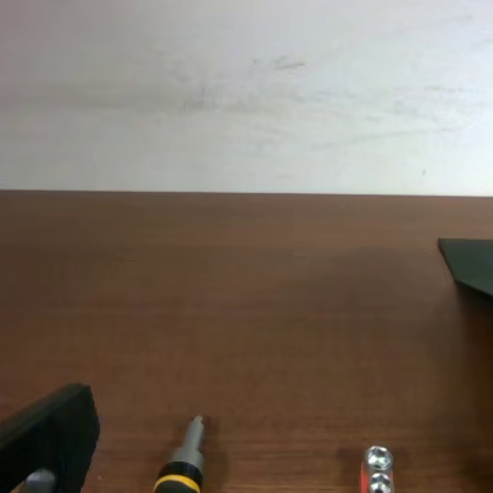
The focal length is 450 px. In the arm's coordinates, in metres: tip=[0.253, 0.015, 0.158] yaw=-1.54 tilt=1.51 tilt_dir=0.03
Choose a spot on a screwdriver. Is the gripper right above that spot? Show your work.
Screwdriver: pixel (188, 463)
Spot straight below the gripper: below the image
Offset right in the image ≈ -0.064 m
Offset up in the image ≈ 0.088 m
Image right, in the arm's axes = (cos(yaw), sin(yaw)) = (cos(-1.54), sin(-1.54)) = (0.031, -1.000)
Image up, in the arm's axes = (-sin(yaw), cos(yaw)) = (1.000, 0.031)
Move = offset right × image right + offset up × image up = -0.064 × (0.031, -1.000) + 0.088 × (1.000, 0.031) = (0.086, 0.067) m
Target = tip + move = (0.253, 0.015) + (0.086, 0.067) = (0.339, 0.082) m
Length of the move = √(0.086² + 0.067²) = 0.109 m
Lined up (within 0.02 m)? 0.109 ≥ 0.02, so no
